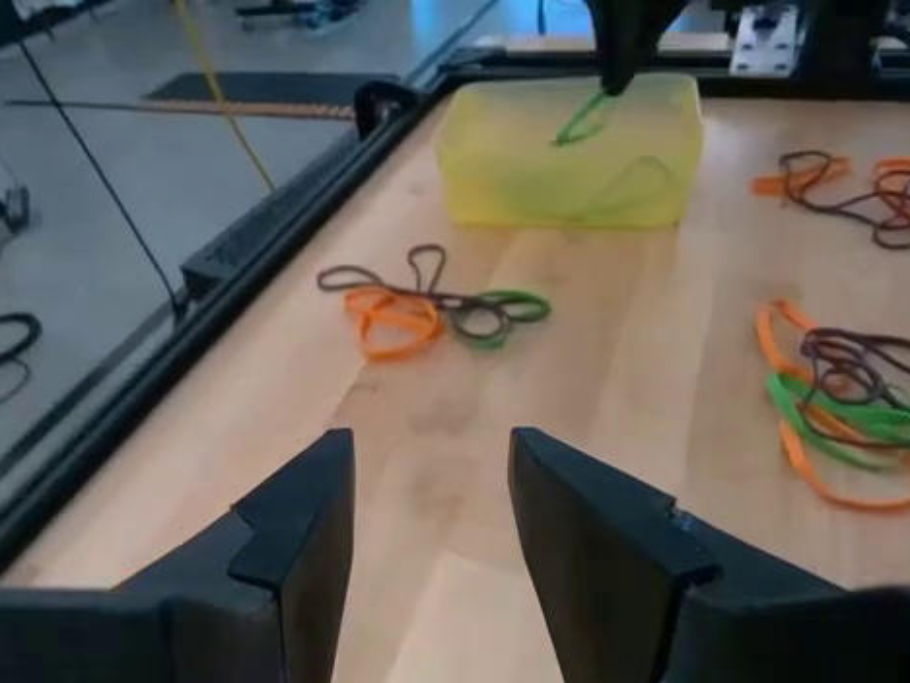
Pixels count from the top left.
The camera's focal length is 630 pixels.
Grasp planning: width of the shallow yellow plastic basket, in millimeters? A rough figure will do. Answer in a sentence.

The breadth of the shallow yellow plastic basket is about 178 mm.

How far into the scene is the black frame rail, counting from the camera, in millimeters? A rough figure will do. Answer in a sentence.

The black frame rail has a depth from the camera of 660 mm.

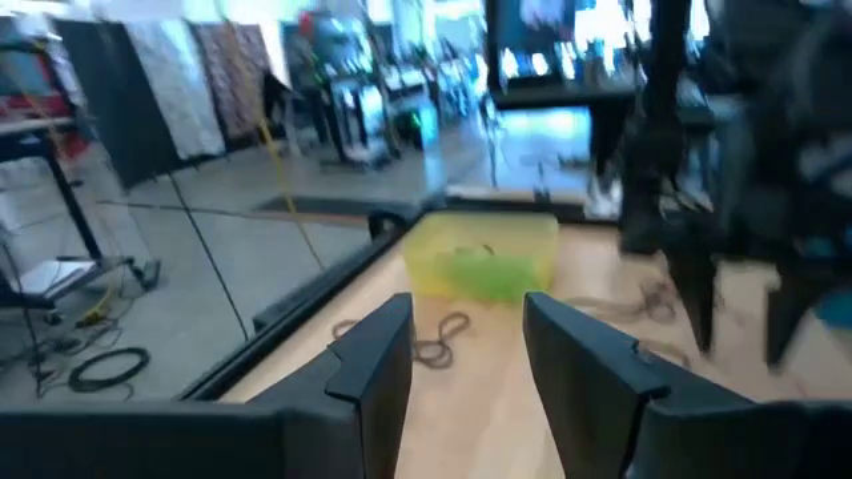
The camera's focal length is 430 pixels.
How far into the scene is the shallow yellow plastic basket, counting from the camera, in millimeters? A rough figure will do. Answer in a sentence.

The shallow yellow plastic basket has a depth from the camera of 515 mm.

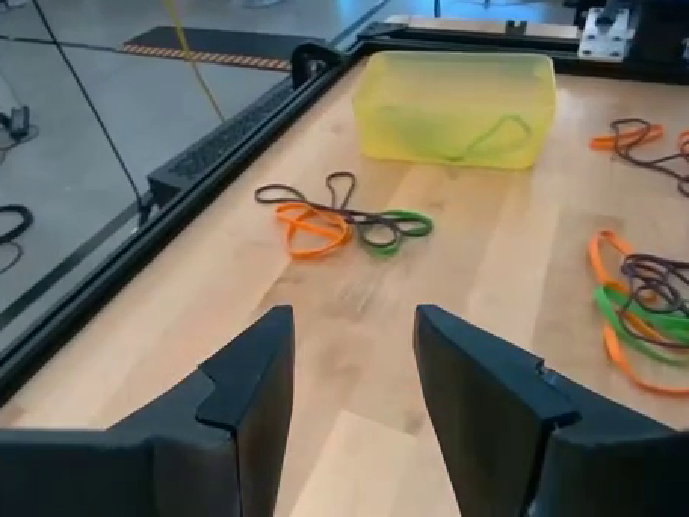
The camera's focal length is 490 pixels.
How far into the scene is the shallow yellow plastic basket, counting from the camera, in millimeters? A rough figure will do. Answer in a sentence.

The shallow yellow plastic basket has a depth from the camera of 448 mm.

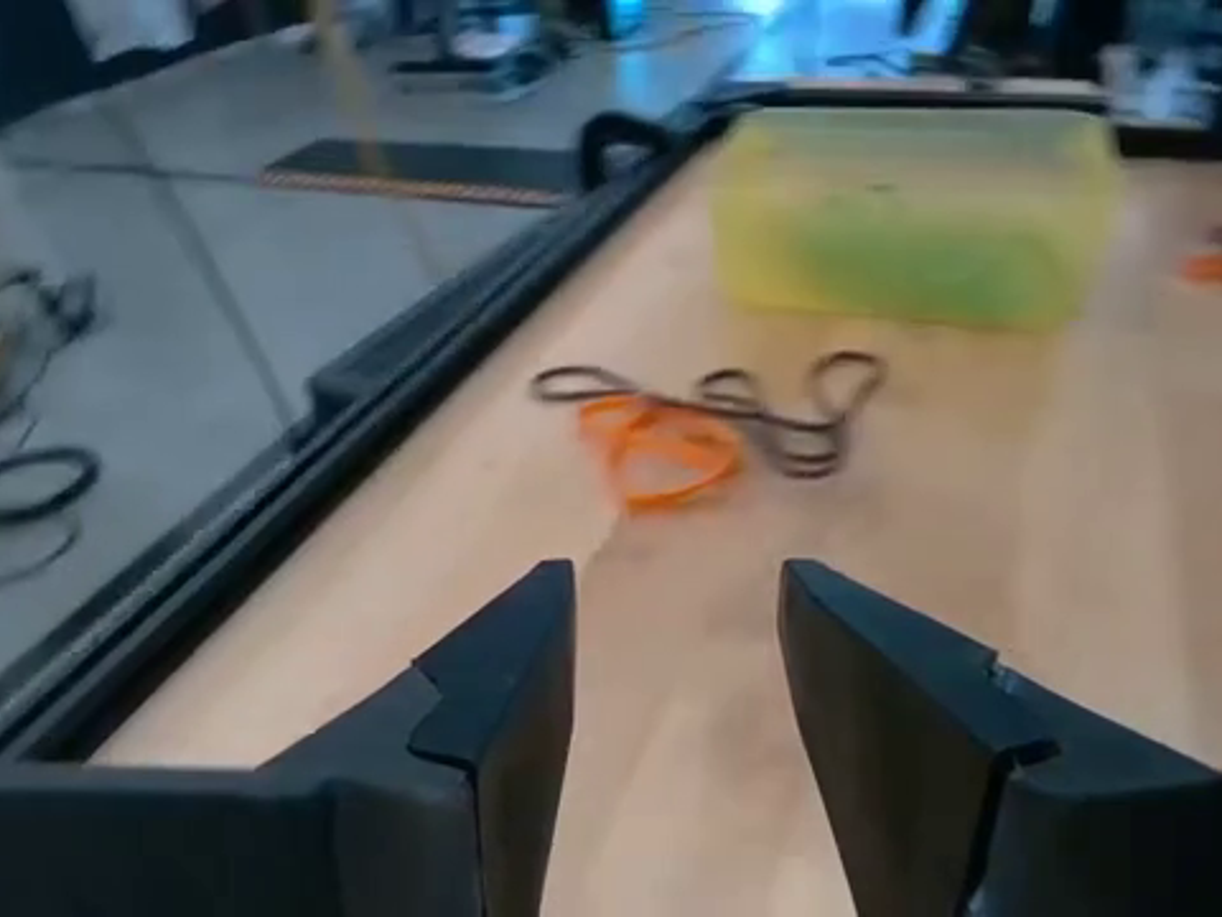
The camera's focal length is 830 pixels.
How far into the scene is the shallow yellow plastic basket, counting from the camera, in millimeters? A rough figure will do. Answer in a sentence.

The shallow yellow plastic basket has a depth from the camera of 371 mm.

